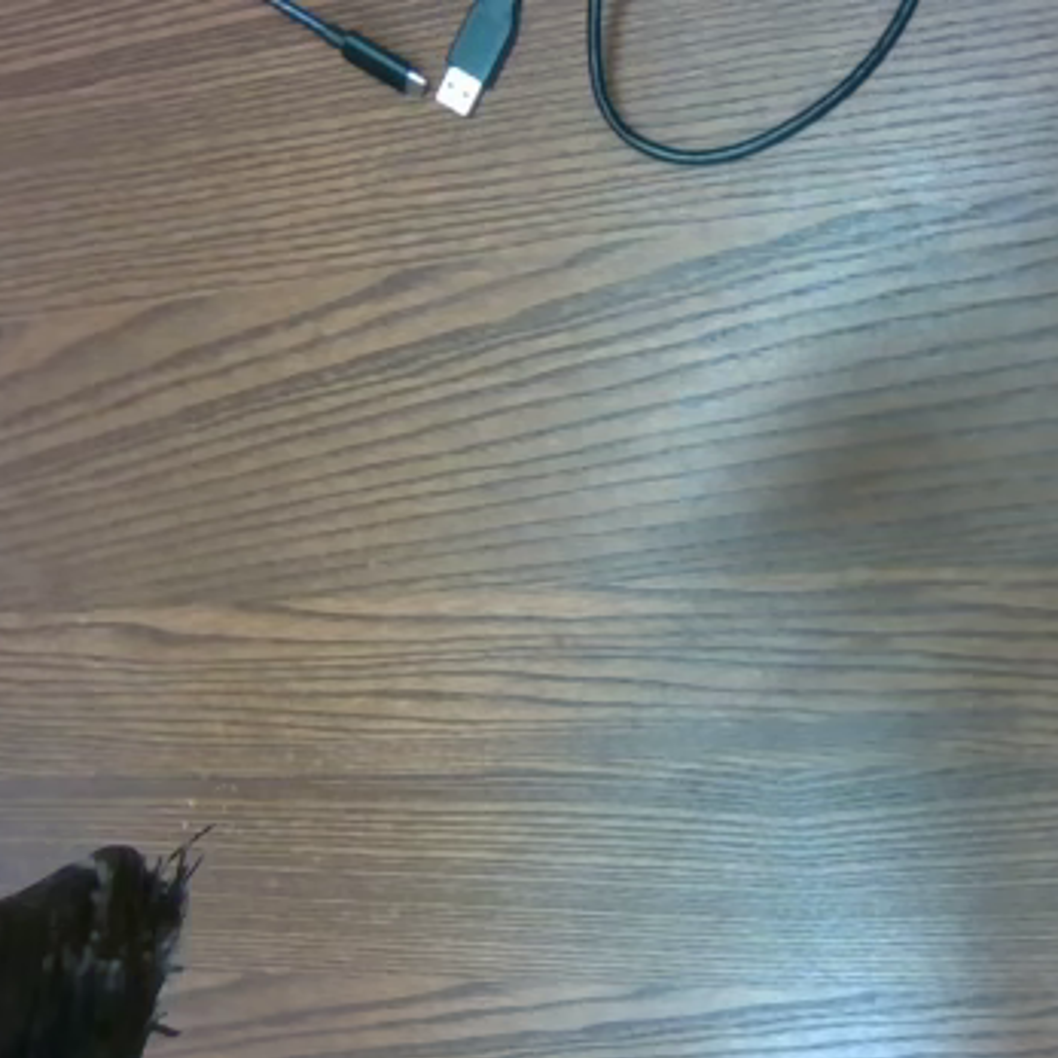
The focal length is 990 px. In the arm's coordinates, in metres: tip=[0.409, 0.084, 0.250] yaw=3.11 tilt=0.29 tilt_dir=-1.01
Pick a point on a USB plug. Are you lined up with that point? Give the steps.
USB plug: at (480, 47)
Going straight down, the gripper lands at: (799, 510)
Offset right in the image ≈ -0.111 m
Offset up in the image ≈ 0.155 m
Image right, in the arm's axes = (cos(yaw), sin(yaw)) = (cos(3.11), sin(3.11)) = (-1.000, 0.032)
Image up, in the arm's axes = (-sin(yaw), cos(yaw)) = (-0.032, -1.000)
Move = offset right × image right + offset up × image up = -0.111 × (-1.000, 0.032) + 0.155 × (-0.032, -1.000) = (0.106, -0.159) m
Target = tip + move = (0.409, 0.084) + (0.106, -0.159) = (0.515, -0.075) m
Distance to move = √(0.106² + (-0.159)²) = 0.191 m
Lined up (within 0.02 m)? 0.191 ≥ 0.02, so no
